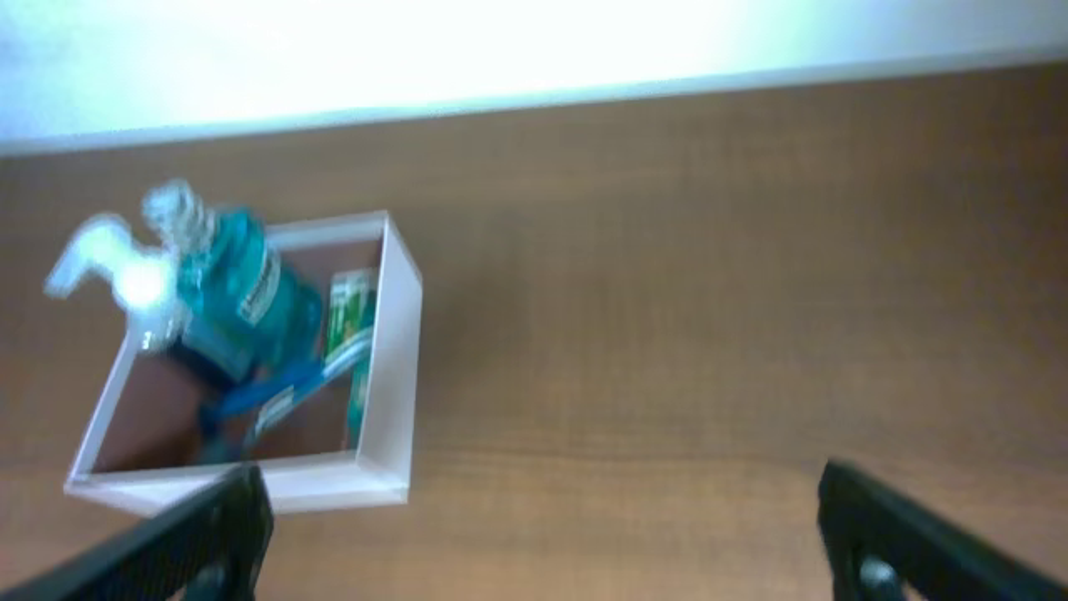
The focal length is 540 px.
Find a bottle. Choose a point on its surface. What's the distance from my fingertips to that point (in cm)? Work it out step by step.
Where the fingertips would meet: at (528, 497), depth ~ 9.5 cm
Bottle: at (239, 286), depth ~ 38.3 cm
Forward = object depth - fingertip depth = 38.3 - 9.5 = 28.8 cm
Right of the fingertips ~ -20.5 cm
Down from the fingertips ~ -4.4 cm
Total distance = sqrt(forward**2 + right**2 + down**2) = sqrt(28.8**2 + (-20.5)**2 + (-4.4)**2) = 35.6 cm
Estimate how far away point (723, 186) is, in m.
0.517
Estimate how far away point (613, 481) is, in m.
0.377
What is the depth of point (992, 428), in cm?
36.2
